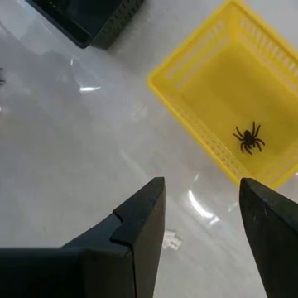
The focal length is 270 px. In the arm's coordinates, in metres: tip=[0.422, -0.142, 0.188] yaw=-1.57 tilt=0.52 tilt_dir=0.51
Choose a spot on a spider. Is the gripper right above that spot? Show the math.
Spider: at (249, 137)
Spot straight below the gripper: (243, 181)
Gap right in the picture: about 0.007 m
Gap up in the picture: about 0.045 m
Picture right, in the arm's axes = (cos(yaw), sin(yaw)) = (cos(-1.57), sin(-1.57)) = (0.001, -1.000)
Picture up, in the arm's axes = (-sin(yaw), cos(yaw)) = (1.000, 0.001)
Move = gap right * picture right + gap up * picture up = 0.007 * (0.001, -1.000) + 0.045 * (1.000, 0.001) = (0.045, -0.007) m
Target = tip + move = (0.422, -0.142) + (0.045, -0.007) = (0.467, -0.149) m
Distance to move = sqrt(0.045^2 + (-0.007)^2) = 0.046 m
Lined up (within 0.02 m)? 0.046 >= 0.02, so no
